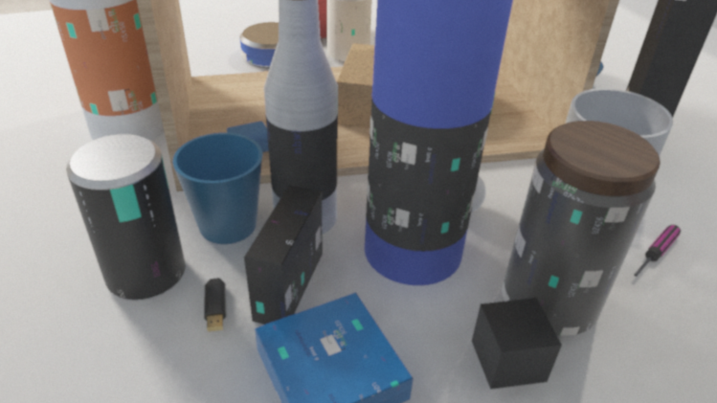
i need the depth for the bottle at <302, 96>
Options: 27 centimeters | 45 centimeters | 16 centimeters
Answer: 45 centimeters
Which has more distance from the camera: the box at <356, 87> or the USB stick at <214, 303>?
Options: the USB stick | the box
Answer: the box
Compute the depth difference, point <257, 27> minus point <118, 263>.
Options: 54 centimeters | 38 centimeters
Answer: 38 centimeters
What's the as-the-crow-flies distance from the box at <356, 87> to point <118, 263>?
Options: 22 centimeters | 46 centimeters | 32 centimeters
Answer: 32 centimeters
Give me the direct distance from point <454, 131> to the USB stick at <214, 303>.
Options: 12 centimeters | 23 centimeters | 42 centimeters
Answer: 23 centimeters
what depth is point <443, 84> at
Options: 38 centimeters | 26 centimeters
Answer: 38 centimeters
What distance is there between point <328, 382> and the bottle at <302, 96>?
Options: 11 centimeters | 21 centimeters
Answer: 21 centimeters
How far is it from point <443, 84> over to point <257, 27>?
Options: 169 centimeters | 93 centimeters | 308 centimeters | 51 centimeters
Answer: 51 centimeters
